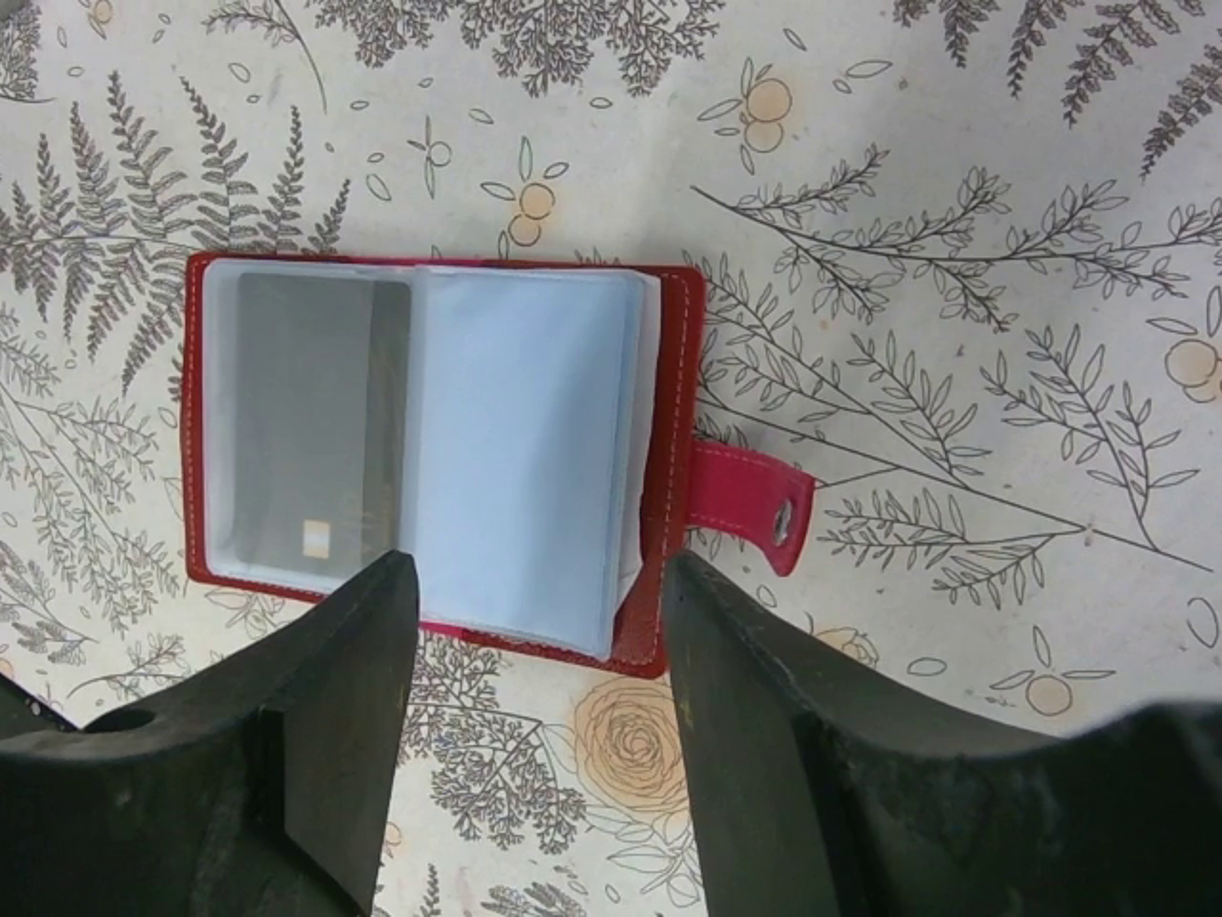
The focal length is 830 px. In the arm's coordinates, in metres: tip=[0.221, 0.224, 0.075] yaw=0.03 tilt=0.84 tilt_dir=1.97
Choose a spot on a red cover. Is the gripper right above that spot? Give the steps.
Red cover: pixel (638, 660)
Going straight down, the gripper lands at: (630, 519)
Gap right in the image ≈ 0.000 m
Gap up in the image ≈ -0.039 m
Image right, in the arm's axes = (cos(yaw), sin(yaw)) = (cos(0.03), sin(0.03)) = (1.000, 0.030)
Image up, in the arm's axes = (-sin(yaw), cos(yaw)) = (-0.030, 1.000)
Move = gap right · image right + gap up · image up = 0.000 · (1.000, 0.030) + (-0.039) · (-0.030, 1.000) = (0.001, -0.039) m
New position = tip + move = (0.221, 0.224) + (0.001, -0.039) = (0.222, 0.185) m
Distance to move = √(0.001² + (-0.039)²) = 0.039 m
Lined up (within 0.02 m)? 0.039 ≥ 0.02, so no
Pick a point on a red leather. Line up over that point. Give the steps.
Red leather: pixel (745, 486)
Going straight down, the gripper lands at: (630, 519)
Gap right in the image ≈ 0.027 m
Gap up in the image ≈ 0.008 m
Image right, in the arm's axes = (cos(yaw), sin(yaw)) = (cos(0.03), sin(0.03)) = (1.000, 0.030)
Image up, in the arm's axes = (-sin(yaw), cos(yaw)) = (-0.030, 1.000)
Move = gap right · image right + gap up · image up = 0.027 · (1.000, 0.030) + 0.008 · (-0.030, 1.000) = (0.027, 0.009) m
New position = tip + move = (0.221, 0.224) + (0.027, 0.009) = (0.248, 0.233) m
Distance to move = √(0.027² + 0.009²) = 0.028 m
Already lined up (within 0.02 m)? 0.028 ≥ 0.02, so no
